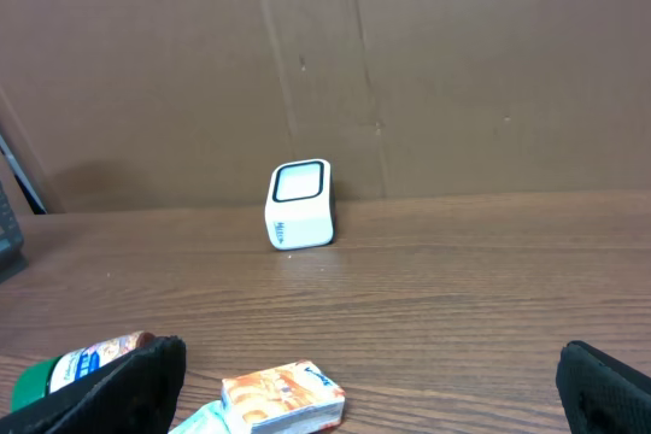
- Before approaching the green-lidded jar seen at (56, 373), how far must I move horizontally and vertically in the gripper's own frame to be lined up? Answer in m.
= 0.23 left, then 0.15 down
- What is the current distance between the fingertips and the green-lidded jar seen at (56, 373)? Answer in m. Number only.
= 0.31
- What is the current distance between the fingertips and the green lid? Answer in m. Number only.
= 0.32
